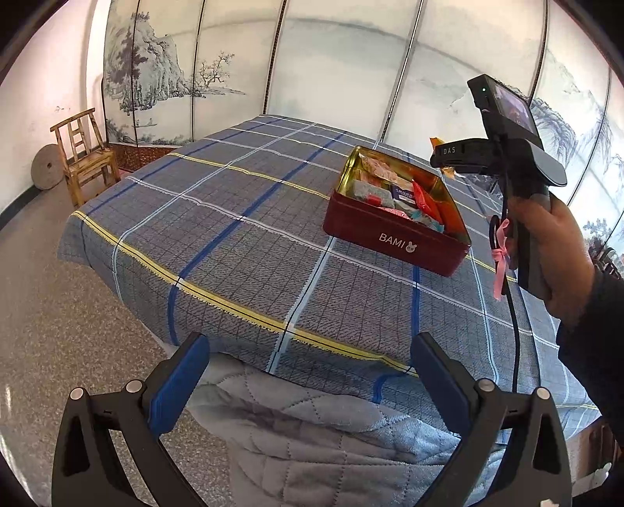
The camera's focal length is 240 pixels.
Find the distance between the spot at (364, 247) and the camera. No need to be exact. Around 272mm.
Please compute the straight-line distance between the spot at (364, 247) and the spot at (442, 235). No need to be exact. About 91mm apart.
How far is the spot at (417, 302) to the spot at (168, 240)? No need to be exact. About 267mm.
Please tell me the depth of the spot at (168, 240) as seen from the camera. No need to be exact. Roughly 220mm from the viewpoint.
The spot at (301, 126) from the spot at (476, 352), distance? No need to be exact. They're about 707mm apart.
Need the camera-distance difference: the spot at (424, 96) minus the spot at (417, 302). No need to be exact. Around 412mm deeper.
